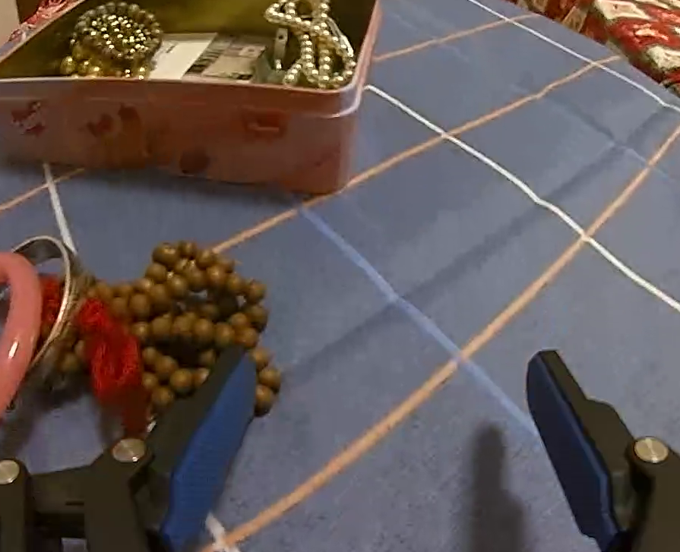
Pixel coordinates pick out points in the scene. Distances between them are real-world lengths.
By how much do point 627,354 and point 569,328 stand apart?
26mm

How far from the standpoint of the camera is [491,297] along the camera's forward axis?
0.544ft

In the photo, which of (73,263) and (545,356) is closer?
(545,356)

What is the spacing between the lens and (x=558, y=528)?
0.110 metres

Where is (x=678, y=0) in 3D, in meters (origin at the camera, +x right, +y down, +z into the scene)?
(0.757, -0.615, 0.704)

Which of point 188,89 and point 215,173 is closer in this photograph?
point 188,89

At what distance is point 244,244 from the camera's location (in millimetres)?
176

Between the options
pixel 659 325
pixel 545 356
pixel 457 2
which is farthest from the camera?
pixel 457 2

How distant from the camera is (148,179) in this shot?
0.198m

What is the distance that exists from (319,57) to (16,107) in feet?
0.527

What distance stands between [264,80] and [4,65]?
15.4cm

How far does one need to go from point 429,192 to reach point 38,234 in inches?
6.95

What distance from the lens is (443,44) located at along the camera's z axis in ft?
1.006

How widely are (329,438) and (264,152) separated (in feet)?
0.374

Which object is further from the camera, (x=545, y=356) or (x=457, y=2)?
(x=457, y=2)

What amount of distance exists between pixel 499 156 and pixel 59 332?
209 mm

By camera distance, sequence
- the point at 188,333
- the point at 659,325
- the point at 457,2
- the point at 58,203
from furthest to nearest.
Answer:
the point at 457,2, the point at 58,203, the point at 659,325, the point at 188,333

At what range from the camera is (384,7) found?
1.129 feet

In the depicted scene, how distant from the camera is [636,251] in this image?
0.182 m

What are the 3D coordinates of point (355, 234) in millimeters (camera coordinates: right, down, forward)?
(6, -16, 184)

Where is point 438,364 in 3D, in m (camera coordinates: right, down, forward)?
(0.031, 0.029, 0.148)

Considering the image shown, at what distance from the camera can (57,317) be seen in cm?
11.9

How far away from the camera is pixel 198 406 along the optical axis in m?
0.092
